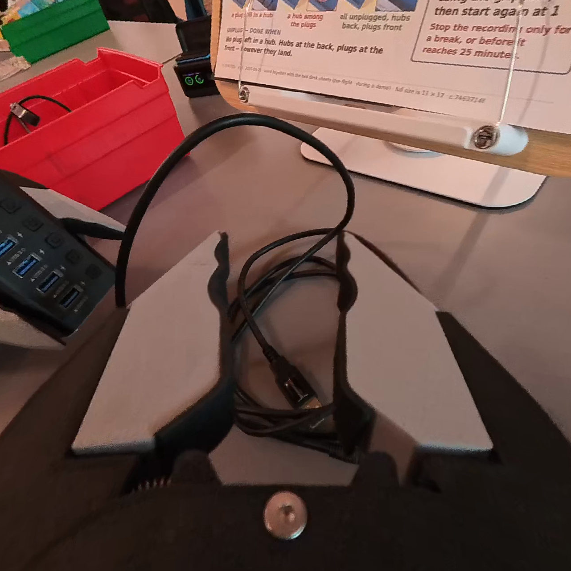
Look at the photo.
Prompt: Quick one: how much further out is the red plastic bin located at [115, 137] than the spot at [41, 412]?
A) 0.144 m
B) 1.260 m
C) 0.297 m
D) 0.611 m
Response: C) 0.297 m

Prompt: Which one's further back, the grey bench located at [550, 280] or the spot at [526, 173]?
A) the spot at [526, 173]
B) the grey bench located at [550, 280]
Response: A) the spot at [526, 173]

Prompt: How far off is the spot at [439, 182] from whoever took this picture?
A) 0.509 m
B) 0.105 m
C) 0.301 m
D) 0.178 m
Response: C) 0.301 m

Prompt: I want the depth gap: how far behind the spot at [341, 529] is the spot at [274, 478]?
A) 0.305 m
B) 0.643 m
C) 0.144 m
Response: C) 0.144 m

